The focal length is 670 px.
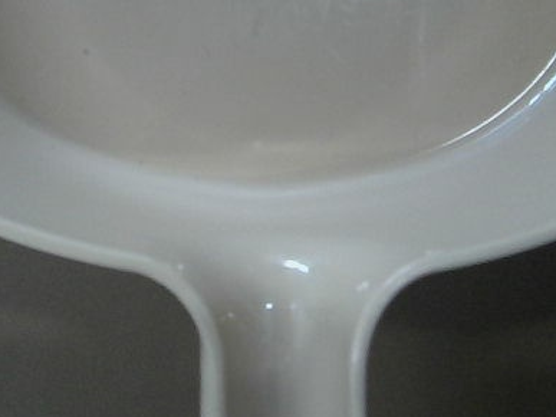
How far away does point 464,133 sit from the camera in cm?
19.6

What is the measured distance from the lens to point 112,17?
0.184 metres

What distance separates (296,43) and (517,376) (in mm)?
124

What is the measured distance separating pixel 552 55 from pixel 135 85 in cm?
11.9

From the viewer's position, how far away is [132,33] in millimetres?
185

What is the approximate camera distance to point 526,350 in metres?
0.216

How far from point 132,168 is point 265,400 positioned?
7.4 centimetres

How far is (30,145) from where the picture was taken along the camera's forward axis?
0.599 ft

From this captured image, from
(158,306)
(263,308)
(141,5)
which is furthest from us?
(158,306)

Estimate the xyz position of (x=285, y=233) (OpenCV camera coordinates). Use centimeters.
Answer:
(0.2, 0.6, 17.2)

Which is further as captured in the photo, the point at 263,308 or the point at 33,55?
the point at 33,55

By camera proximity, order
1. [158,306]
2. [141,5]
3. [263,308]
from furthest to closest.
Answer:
[158,306]
[141,5]
[263,308]

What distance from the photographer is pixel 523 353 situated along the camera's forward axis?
21.6 cm

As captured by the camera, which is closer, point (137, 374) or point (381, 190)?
point (381, 190)

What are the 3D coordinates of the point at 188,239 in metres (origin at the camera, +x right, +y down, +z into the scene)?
(-0.023, 0.008, 0.169)

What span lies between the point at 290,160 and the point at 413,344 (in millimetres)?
71

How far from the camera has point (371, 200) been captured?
0.185m

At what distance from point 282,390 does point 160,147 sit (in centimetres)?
7.5

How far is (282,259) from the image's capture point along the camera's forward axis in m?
0.167

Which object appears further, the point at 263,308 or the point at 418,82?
the point at 418,82

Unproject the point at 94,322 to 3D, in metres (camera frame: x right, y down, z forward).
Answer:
(-0.057, 0.036, 0.206)

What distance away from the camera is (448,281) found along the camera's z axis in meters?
0.211

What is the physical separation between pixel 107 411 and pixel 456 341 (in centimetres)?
11.1
